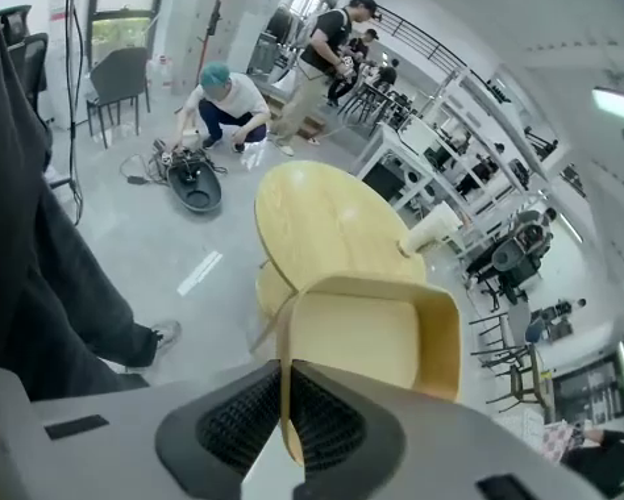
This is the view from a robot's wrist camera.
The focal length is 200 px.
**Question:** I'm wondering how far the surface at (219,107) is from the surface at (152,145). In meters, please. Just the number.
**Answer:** 0.69

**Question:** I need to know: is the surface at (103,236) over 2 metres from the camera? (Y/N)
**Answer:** N

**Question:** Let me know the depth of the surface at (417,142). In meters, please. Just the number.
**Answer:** 1.71

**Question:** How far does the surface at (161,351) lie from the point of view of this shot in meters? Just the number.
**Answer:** 0.69

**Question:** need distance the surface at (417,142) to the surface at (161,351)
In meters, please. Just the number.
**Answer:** 2.49

